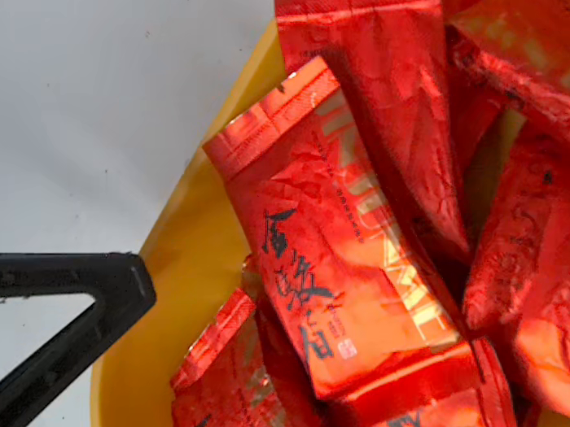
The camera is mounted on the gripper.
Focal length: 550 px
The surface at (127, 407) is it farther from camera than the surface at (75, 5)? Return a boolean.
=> false
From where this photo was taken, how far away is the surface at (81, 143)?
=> 14.3 inches
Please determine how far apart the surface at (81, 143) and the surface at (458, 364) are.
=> 10.9 inches
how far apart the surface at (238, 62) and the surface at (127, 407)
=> 6.3 inches
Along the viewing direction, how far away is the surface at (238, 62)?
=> 11.5 inches
